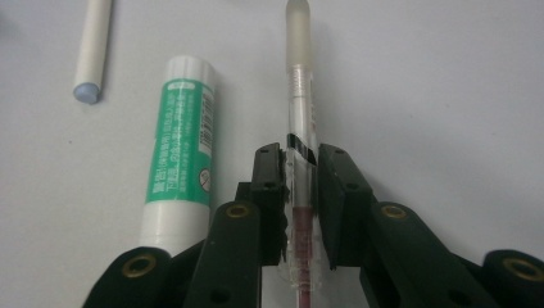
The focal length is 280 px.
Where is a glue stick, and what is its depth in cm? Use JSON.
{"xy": [176, 208], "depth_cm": 10.2}
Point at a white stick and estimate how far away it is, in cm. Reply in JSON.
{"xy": [87, 86], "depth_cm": 14.9}
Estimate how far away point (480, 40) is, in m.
0.147
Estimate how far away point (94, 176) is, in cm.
13.9
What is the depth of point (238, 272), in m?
0.051
